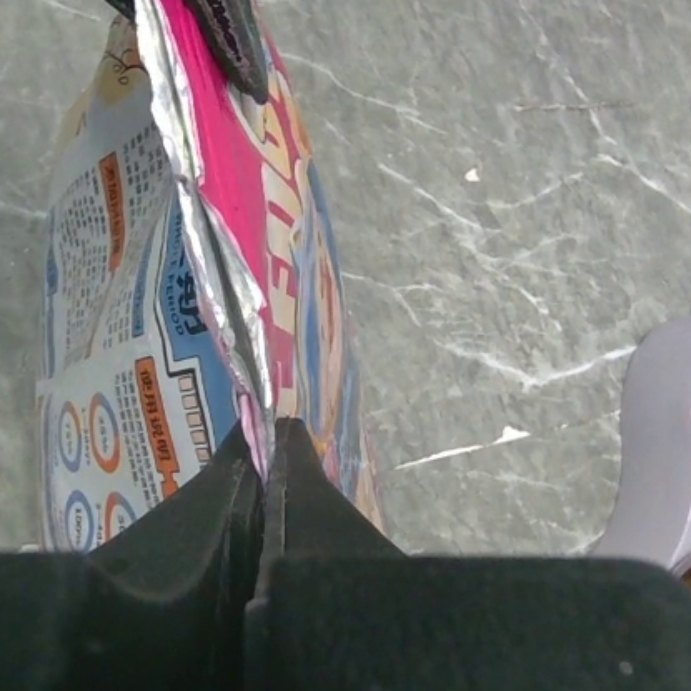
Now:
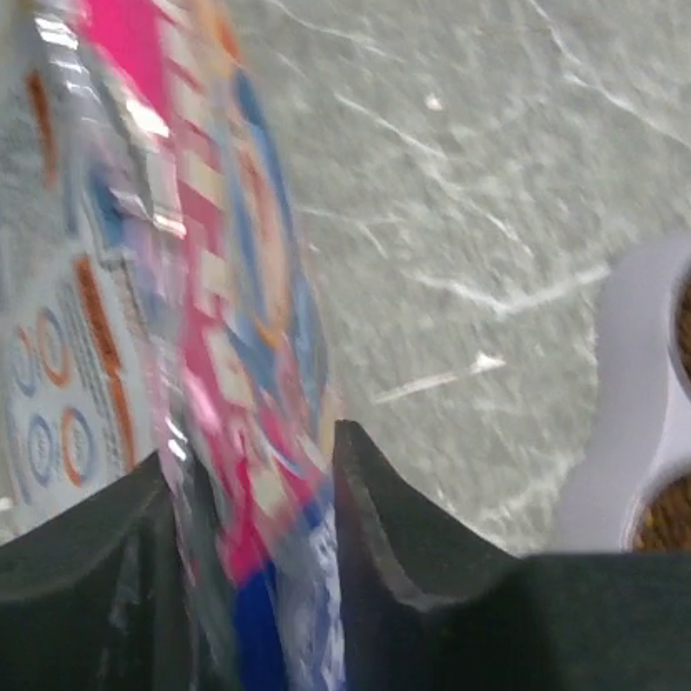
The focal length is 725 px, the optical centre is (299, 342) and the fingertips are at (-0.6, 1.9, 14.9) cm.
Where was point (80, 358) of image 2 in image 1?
[133, 451]
